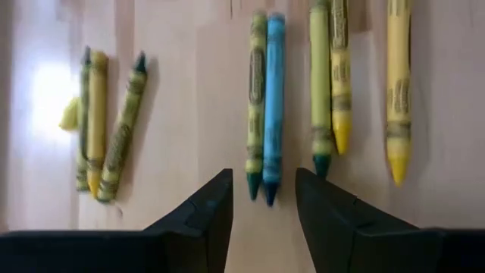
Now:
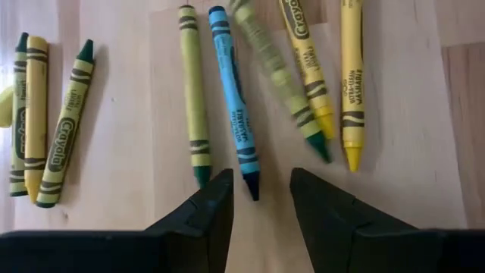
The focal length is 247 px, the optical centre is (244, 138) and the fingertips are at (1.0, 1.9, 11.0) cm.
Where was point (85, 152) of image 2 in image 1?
[138, 155]
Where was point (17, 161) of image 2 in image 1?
[82, 161]
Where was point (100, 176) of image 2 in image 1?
[150, 177]
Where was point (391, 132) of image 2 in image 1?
[441, 143]
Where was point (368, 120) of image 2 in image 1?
[416, 130]
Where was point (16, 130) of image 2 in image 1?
[81, 134]
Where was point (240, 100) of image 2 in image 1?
[280, 110]
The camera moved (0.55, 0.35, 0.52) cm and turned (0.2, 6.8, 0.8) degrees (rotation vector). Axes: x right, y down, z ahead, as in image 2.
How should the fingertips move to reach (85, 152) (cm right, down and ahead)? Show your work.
Same point in image 1: (138, 155)
Lens distortion: small, but the parallax is too slight for a reliable depth
Depth ≈ 12.3 cm
Right of the camera = (x − centre x) × depth ÷ focal length = (85 − 244) × 12.3 ÷ 247 = -7.9 cm
Down from the camera = (y − centre y) × depth ÷ focal length = (152 − 138) × 12.3 ÷ 247 = 0.7 cm
Offset = (right, down, depth) − fingertips = (-7.9, 0.7, 12.3) − (1.0, 1.9, 11.0) = (-8.9, -1.2, 1.3) cm
Between the fingers? no
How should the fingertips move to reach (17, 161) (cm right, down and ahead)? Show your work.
Same point in image 1: (82, 161)
Lens distortion: small
With the camera's turn undone = (82, 161) rotated by (-0.2, -6.8, -0.8) degrees = (37, 167)
Shift in x = 37 − 17 = 20 px
Pixels from centre = 37 − 244 = -207 px
Depth = (focal length × move right − pixels from centre × move ahead) ÷ shift = (247 × 0.55 − (-207) × 0.52) ÷ 20 = (135.85 − (-107.64)) ÷ 20 = 243.49 ÷ 20 = 12.2 cm
Right of the camera ≈ -11.4 cm
Down from the camera ≈ 1.1 cm
Offset = (right, down, depth) − fingertips = (-11.4, 1.1, 12.2) − (1.0, 1.9, 11.0) = (-12.4, -0.8, 1.2) cm
Between the fingers? no
